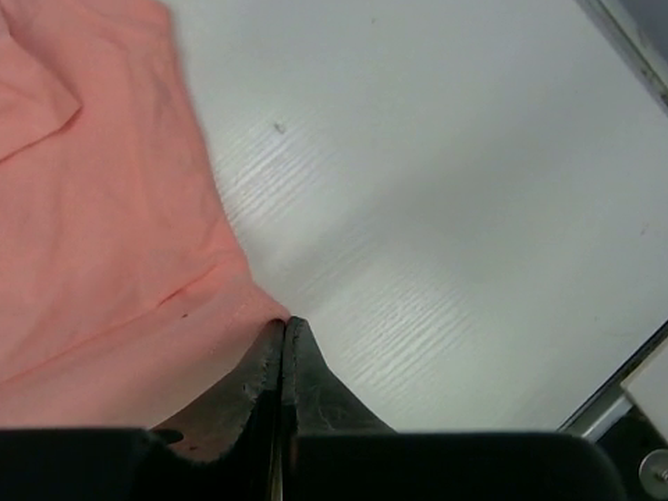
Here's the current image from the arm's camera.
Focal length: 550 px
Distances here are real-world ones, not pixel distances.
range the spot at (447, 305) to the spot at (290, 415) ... 9.8 in
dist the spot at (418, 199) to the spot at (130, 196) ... 6.4 in
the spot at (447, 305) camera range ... 12.8 in
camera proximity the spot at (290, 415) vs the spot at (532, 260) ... The spot at (290, 415)
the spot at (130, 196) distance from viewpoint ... 11.5 in
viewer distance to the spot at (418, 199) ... 12.8 in
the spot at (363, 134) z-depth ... 12.7 in
